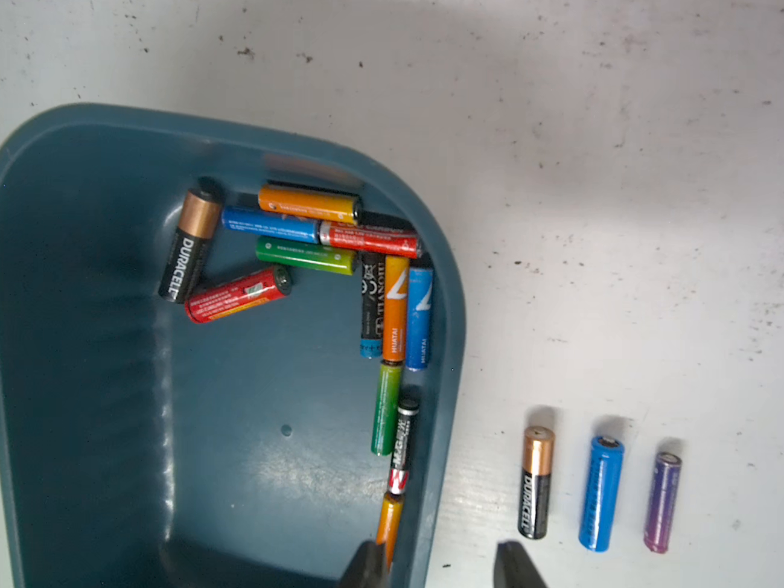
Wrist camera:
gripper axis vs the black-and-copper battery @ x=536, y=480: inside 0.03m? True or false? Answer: False.
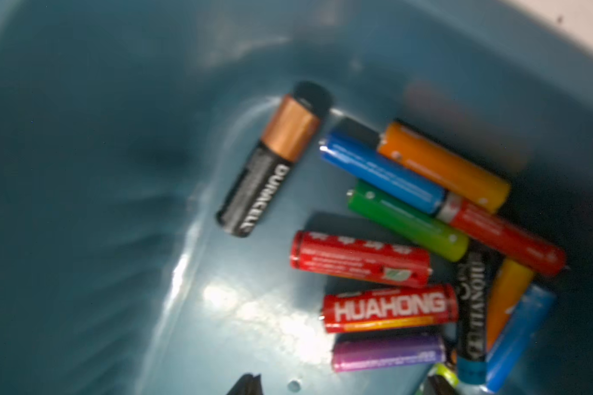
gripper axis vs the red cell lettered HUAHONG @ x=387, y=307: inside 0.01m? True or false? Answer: False.
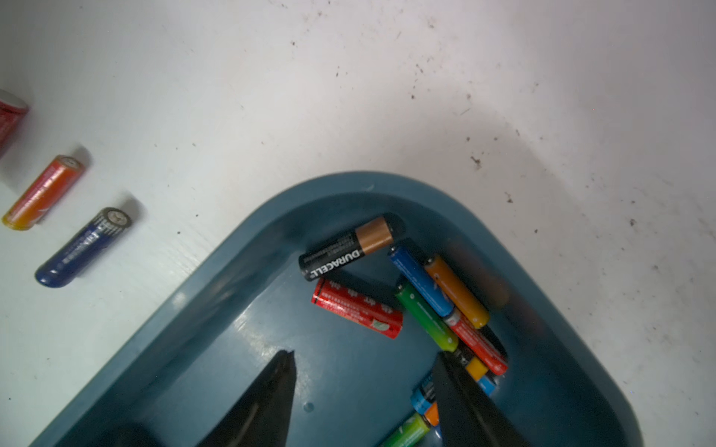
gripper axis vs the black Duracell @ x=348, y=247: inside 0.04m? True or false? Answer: True.
